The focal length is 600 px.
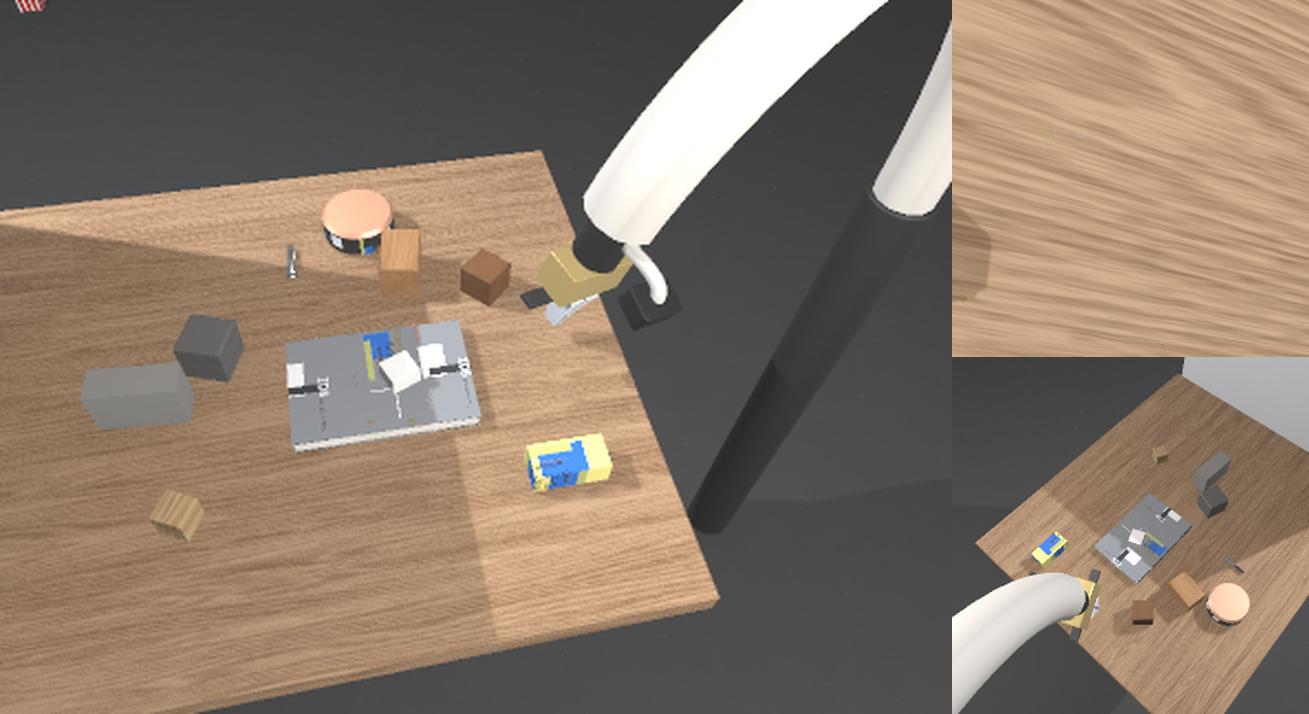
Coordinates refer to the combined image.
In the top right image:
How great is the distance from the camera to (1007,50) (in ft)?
0.365

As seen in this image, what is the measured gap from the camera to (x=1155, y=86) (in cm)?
12.5

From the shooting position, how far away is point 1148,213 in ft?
0.446

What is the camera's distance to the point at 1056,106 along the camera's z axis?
11.9cm

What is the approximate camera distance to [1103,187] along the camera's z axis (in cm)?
13.0

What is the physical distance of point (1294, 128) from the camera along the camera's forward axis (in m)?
0.140

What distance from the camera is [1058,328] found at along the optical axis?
140 millimetres

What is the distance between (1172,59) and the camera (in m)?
0.123

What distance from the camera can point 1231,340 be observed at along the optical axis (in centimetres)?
16.0
